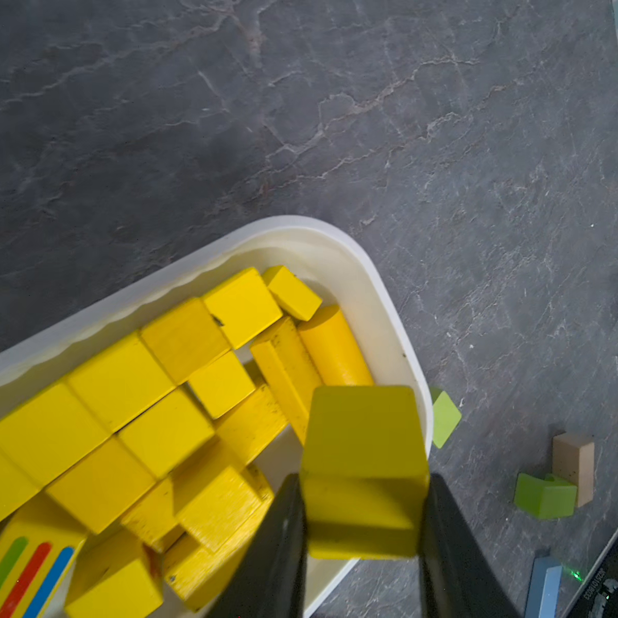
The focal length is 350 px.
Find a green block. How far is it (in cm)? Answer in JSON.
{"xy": [546, 498], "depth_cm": 32.5}
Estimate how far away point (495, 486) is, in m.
0.327
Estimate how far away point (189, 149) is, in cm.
19.0
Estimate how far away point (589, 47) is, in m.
0.383
